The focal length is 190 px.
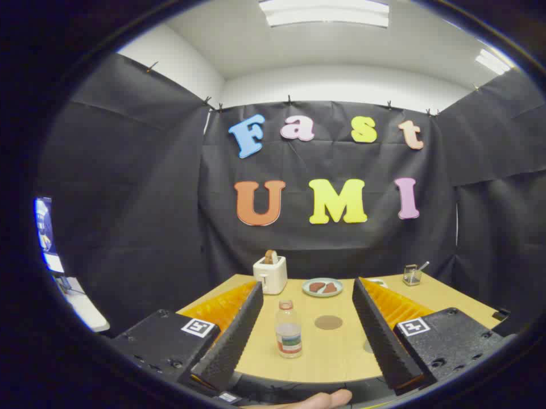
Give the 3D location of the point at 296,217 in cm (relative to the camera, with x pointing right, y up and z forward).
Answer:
(13.2, -8.9, 107.1)

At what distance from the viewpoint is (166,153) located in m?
0.963

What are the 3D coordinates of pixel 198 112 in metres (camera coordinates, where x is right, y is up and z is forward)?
(-0.593, 0.776, 1.153)

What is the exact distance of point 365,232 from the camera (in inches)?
38.19

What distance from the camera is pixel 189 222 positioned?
1.085 metres

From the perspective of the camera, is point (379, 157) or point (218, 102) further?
point (218, 102)

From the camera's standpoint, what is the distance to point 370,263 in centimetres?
93.5

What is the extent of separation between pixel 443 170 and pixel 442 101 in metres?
1.120

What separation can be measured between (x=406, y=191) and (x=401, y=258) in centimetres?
49.5

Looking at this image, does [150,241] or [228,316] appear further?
[150,241]

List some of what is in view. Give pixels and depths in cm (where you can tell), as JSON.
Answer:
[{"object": "counter", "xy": [335, 352]}, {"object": "plate", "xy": [322, 287], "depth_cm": 71.7}, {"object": "bottle", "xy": [288, 329], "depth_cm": 30.6}, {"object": "round coaster", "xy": [328, 322], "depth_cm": 45.8}, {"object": "toaster", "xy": [271, 274], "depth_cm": 75.5}]

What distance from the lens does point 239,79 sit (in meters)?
1.533

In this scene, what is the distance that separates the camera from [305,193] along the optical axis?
1088 millimetres

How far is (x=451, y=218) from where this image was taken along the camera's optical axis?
2.731 feet

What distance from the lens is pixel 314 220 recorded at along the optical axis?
1.047m

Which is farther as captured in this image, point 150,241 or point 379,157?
point 379,157

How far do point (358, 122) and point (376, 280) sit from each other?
1.175m

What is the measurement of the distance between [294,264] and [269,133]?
0.991 meters
